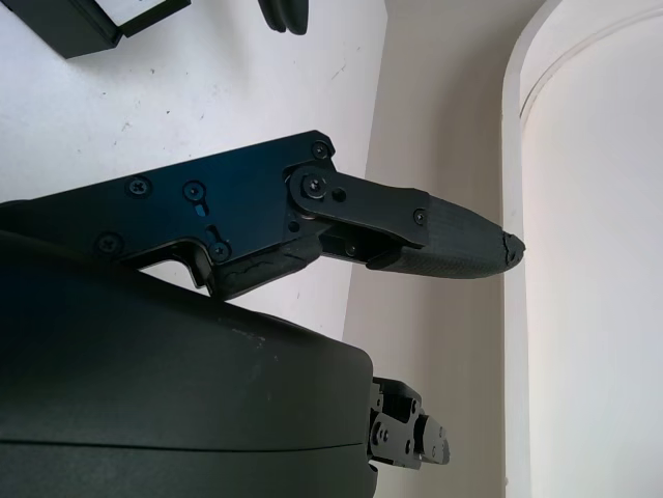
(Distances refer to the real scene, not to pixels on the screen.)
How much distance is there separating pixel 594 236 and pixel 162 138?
735 mm

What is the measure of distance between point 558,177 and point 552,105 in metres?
0.16

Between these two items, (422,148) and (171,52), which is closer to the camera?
(171,52)

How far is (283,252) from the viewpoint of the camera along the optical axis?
0.288 ft

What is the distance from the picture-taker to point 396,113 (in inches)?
36.86

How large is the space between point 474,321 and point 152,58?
0.65 m

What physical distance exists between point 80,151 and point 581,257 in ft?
2.52

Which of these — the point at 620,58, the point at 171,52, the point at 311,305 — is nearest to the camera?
the point at 171,52

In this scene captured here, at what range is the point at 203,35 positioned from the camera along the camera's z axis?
0.32 meters

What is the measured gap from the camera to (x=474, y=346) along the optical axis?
2.402 ft

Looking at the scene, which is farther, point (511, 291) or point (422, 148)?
point (422, 148)

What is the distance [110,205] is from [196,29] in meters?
0.29

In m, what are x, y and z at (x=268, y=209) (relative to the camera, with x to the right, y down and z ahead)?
(-0.015, -0.008, 0.085)

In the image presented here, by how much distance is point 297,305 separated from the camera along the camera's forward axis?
49.5cm

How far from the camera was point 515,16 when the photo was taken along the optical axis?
2.917 ft

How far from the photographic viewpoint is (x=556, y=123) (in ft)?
2.67

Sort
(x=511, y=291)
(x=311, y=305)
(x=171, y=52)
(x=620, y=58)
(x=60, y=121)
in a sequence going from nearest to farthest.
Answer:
(x=60, y=121), (x=171, y=52), (x=311, y=305), (x=511, y=291), (x=620, y=58)

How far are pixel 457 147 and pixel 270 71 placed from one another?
1.850ft

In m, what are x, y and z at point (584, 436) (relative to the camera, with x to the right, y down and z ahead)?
(0.393, 0.300, 0.649)

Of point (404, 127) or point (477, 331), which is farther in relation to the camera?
point (404, 127)

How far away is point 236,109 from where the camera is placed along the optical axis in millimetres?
359

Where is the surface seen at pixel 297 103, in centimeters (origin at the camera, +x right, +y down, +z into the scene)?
(-4.9, -16.9, 47.0)

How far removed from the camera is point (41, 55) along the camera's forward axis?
206mm
